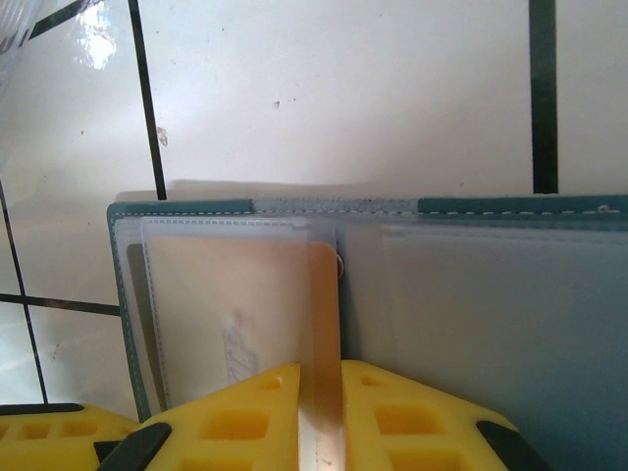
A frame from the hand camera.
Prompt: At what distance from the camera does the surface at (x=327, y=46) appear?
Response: 0.084 m or so.

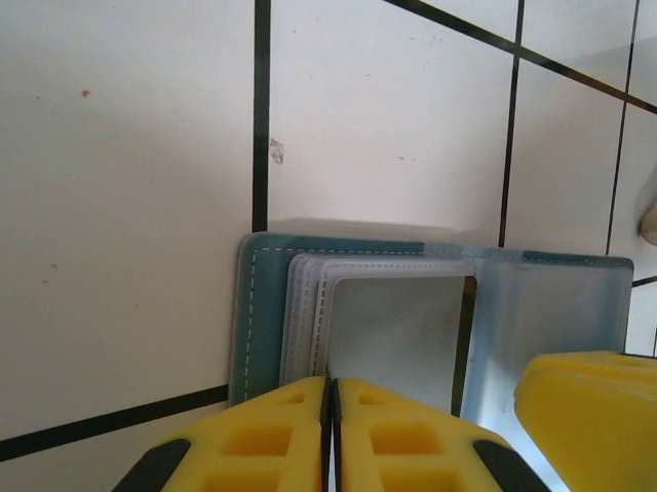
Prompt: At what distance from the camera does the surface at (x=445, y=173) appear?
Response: 0.129 m or so.

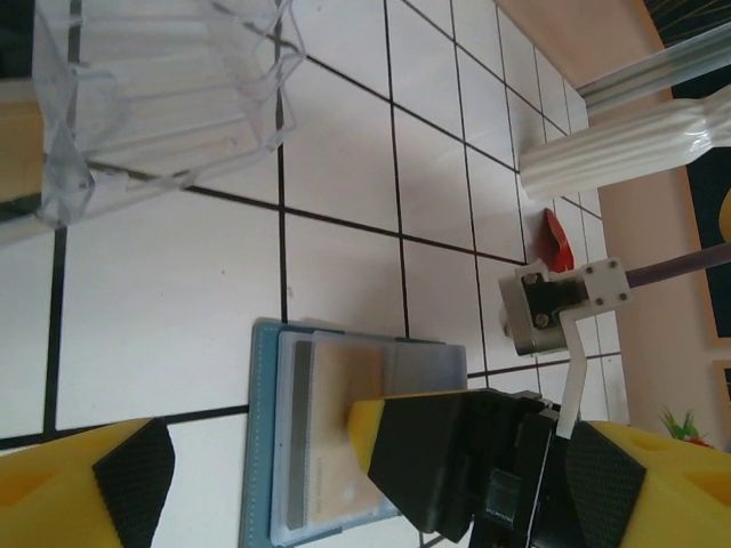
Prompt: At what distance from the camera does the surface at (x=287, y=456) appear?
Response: 0.204 m or so.

